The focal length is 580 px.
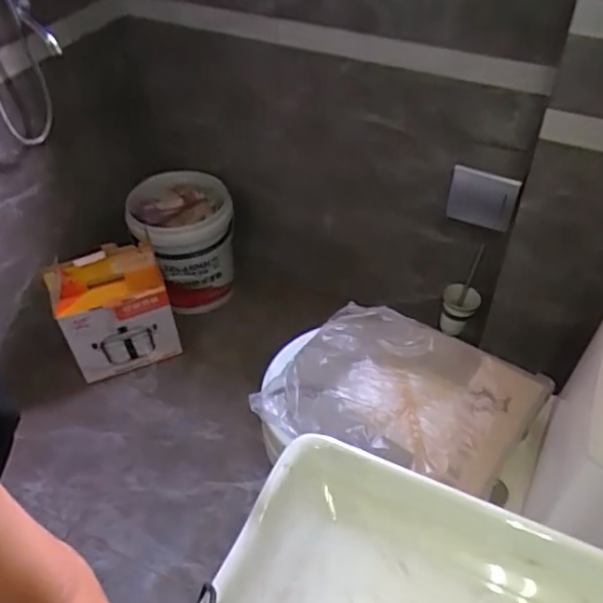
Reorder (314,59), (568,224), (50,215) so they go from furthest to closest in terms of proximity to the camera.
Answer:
(50,215) → (314,59) → (568,224)

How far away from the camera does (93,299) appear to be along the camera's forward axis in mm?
1603

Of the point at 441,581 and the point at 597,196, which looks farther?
the point at 597,196

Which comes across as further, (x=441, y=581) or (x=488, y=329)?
(x=488, y=329)

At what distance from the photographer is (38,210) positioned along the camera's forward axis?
1607 millimetres

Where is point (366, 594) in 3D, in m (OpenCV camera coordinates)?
(0.057, 0.257, 0.502)

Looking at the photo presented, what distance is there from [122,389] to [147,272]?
36.5 cm

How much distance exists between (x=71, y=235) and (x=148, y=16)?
64.4cm

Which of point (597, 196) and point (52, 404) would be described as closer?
point (597, 196)

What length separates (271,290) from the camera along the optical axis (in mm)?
1793

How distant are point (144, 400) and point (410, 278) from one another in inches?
34.24

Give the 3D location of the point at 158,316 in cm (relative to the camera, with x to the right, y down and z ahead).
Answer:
(-40.5, 4.3, 167.9)

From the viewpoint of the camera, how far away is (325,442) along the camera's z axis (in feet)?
1.858

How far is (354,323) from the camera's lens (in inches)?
46.10

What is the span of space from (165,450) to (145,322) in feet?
1.192

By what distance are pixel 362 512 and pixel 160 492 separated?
1061mm

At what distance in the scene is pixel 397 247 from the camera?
170.5 centimetres

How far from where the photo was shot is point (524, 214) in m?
1.262

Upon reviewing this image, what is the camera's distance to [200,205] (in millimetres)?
1786

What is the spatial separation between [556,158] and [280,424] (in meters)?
0.724

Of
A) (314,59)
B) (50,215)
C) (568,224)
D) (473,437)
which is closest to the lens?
(473,437)

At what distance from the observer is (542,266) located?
1.327 meters

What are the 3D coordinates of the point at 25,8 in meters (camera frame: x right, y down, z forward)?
(-0.592, -0.628, 1.303)
